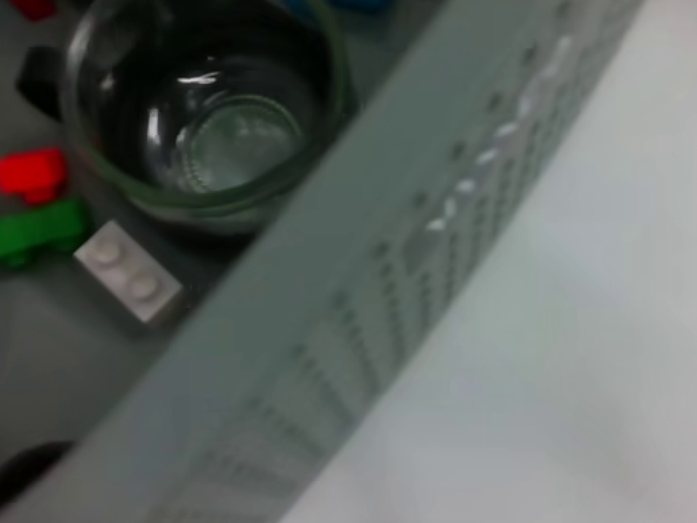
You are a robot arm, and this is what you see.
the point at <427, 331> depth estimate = 226 mm
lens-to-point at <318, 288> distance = 91 mm
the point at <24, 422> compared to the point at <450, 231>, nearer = the point at <450, 231>
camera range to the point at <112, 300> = 253 mm
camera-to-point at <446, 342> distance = 240 mm
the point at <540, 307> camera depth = 241 mm
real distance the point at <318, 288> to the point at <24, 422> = 184 mm
